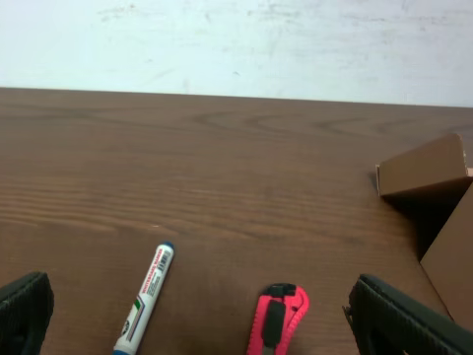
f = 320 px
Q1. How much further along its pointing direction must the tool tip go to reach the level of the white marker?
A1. ~13.1 cm

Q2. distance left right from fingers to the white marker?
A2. 3.2 cm left

